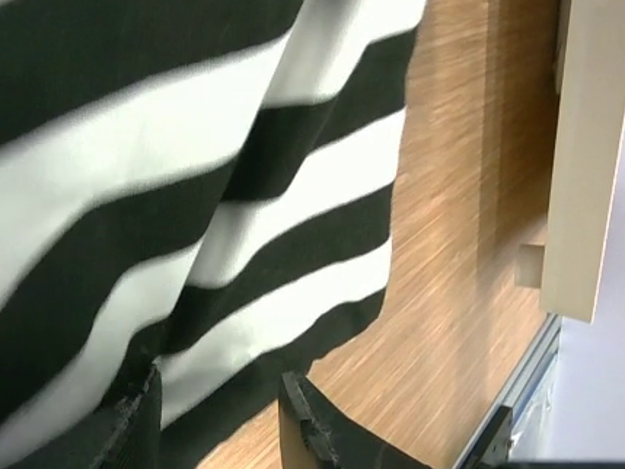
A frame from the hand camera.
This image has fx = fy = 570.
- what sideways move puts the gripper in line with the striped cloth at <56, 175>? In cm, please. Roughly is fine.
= 3 left
